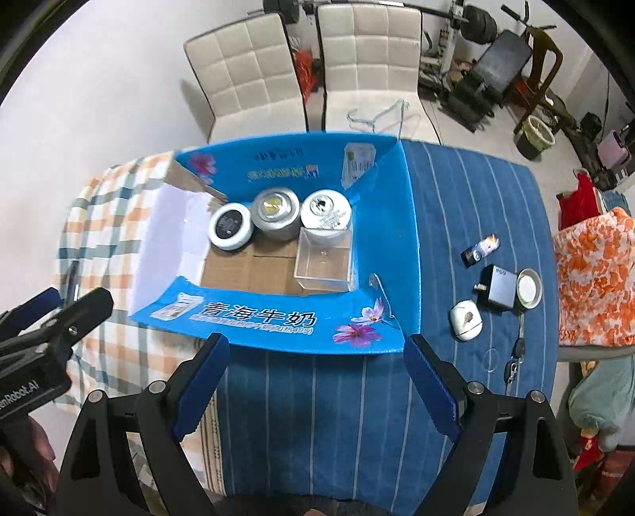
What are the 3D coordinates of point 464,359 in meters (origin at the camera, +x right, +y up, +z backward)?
(0.219, -0.132, -0.294)

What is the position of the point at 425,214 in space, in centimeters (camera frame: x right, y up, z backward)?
(17.2, 8.6, -34.9)

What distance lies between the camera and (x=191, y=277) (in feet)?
1.163

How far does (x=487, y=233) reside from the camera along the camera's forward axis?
331 mm

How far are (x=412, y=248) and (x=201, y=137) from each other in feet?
4.158

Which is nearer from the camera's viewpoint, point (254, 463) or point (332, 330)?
point (332, 330)

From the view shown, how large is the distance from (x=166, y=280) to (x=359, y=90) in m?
1.013

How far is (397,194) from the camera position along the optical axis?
0.264m

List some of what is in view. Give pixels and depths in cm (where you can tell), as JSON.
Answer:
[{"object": "table", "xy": [357, 416], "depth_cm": 29.5}, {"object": "round tin lid", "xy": [528, 287]}, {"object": "blue striped cloth", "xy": [456, 198], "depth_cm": 35.0}, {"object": "white earbud case", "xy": [465, 319], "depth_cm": 29.0}, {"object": "black charger", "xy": [497, 287], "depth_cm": 28.5}, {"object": "small lighter", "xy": [480, 249], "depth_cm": 31.8}]

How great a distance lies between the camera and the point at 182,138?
90.8 cm

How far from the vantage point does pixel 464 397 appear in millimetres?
64

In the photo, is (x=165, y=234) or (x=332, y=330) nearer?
(x=332, y=330)

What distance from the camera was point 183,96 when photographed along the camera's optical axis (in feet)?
2.640

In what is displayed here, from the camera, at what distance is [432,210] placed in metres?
0.349

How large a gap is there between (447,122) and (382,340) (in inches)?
65.76

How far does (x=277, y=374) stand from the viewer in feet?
1.056

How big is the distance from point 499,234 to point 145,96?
1.196 metres

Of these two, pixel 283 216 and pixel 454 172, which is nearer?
pixel 283 216
